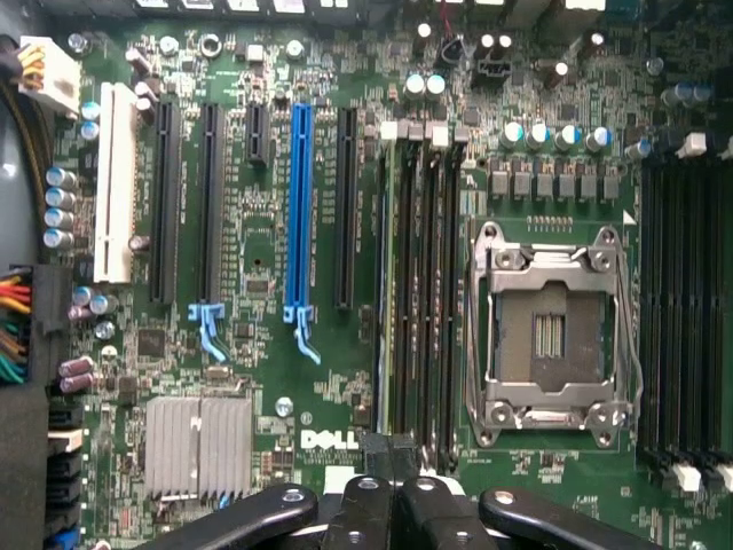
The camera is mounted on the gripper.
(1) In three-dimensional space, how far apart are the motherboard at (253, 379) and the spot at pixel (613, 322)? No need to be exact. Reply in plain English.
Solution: About 169mm.
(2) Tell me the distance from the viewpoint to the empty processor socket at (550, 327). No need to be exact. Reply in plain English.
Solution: The depth is 208mm.
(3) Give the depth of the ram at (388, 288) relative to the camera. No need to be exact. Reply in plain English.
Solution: The camera is 200mm from the ram at (388, 288).
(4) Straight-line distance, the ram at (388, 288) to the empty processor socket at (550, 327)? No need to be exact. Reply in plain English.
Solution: Roughly 78mm in a straight line.
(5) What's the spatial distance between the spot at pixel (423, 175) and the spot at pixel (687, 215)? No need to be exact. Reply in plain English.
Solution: I get 127mm.
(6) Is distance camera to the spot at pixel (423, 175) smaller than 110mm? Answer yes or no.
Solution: no
